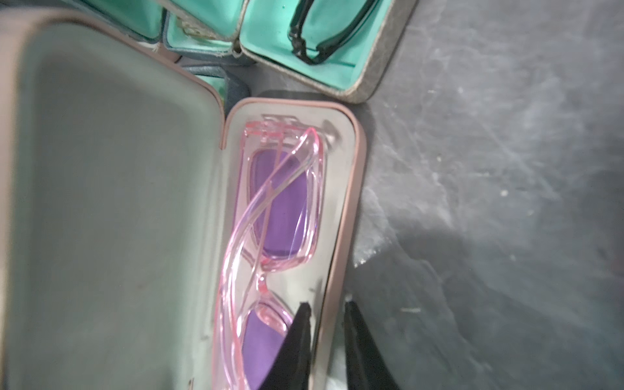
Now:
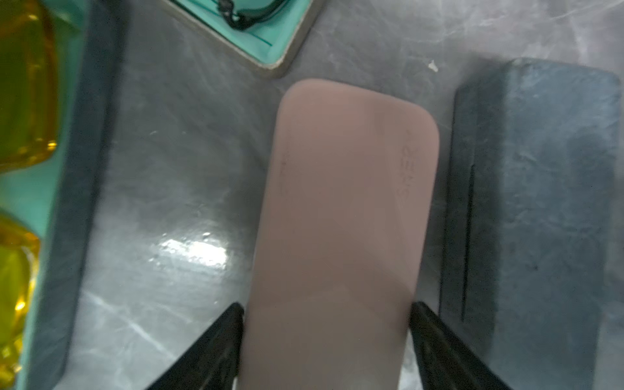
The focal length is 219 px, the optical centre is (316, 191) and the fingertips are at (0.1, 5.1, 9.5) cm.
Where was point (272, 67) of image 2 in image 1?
[349, 91]
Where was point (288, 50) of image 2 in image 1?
[368, 66]
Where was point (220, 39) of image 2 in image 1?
[301, 78]
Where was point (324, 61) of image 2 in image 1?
[426, 62]
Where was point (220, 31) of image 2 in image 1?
[301, 71]
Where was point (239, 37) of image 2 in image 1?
[319, 70]
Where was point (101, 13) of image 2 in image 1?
[232, 89]
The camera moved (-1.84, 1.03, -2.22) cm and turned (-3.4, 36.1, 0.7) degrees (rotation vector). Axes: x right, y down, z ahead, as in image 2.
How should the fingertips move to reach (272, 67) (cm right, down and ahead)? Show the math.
In image 1: (349, 91)
Lens distortion: small
Without the rotation = (349, 91) rotated by (3.4, -36.1, -0.7) degrees = (199, 62)
Disparity in x = 199 - 272 = -73 px
Pixels from centre = 199 - 316 = -117 px
Depth = (focal length * move right - pixels from centre * move ahead) / disparity = (219 * (-1.84) - (-117) * (-2.22)) / (-73) = (-402.96 - 259.74) / (-73) = -662.7 / (-73) = 9.1 cm
Right of the camera: about -1.9 cm
Down from the camera: about -4.8 cm
From the fingertips = (right, down, depth) - fingertips = (-1.9, -4.8, 9.1) - (0.1, 5.1, 9.5) = (-2.0, -9.9, -0.4) cm
Would closing now pinch that exact spot? no
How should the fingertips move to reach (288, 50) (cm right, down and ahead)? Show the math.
In image 1: (368, 66)
Lens distortion: small
Without the rotation = (368, 66) rotated by (3.4, -36.1, -0.7) degrees = (222, 40)
Disparity in x = 222 - 288 = -66 px
Pixels from centre = 222 - 316 = -94 px
Depth = (focal length * move right - pixels from centre * move ahead) / disparity = (219 * (-1.84) - (-94) * (-2.22)) / (-66) = (-402.96 - 208.68) / (-66) = -611.64 / (-66) = 9.3 cm
Right of the camera: about -1.2 cm
Down from the camera: about -5.6 cm
From the fingertips = (right, down, depth) - fingertips = (-1.2, -5.6, 9.3) - (0.1, 5.1, 9.5) = (-1.3, -10.7, -0.2) cm
Would closing now pinch that exact spot? no
